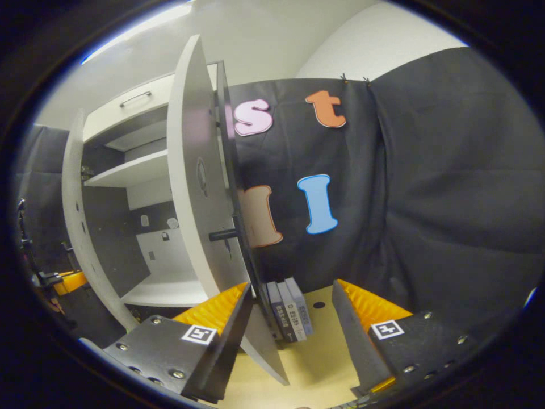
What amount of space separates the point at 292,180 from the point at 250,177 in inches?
5.90

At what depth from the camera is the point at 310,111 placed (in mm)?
640

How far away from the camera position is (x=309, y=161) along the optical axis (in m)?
0.641

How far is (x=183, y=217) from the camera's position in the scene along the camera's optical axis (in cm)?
11.8

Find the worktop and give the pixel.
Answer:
[315, 352]

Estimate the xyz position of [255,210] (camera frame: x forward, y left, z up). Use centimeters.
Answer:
(61.4, 5.9, -2.3)

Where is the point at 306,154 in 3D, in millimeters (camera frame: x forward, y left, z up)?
(639, -121, 208)

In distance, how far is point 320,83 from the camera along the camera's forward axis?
65.0 centimetres

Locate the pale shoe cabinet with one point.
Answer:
(111, 131)

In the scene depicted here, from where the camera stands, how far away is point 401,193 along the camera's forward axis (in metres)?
0.564

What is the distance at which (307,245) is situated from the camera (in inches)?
25.46

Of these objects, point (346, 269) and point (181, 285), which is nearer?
point (181, 285)

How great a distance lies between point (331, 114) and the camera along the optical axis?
639 millimetres

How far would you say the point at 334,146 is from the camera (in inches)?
25.33

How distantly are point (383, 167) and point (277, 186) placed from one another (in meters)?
0.451

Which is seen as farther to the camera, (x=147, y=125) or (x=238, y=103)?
(x=238, y=103)

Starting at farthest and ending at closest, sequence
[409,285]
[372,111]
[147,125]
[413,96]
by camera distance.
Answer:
[372,111]
[409,285]
[413,96]
[147,125]

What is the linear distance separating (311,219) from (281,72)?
199.2cm

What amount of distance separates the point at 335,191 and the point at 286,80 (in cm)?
60.9
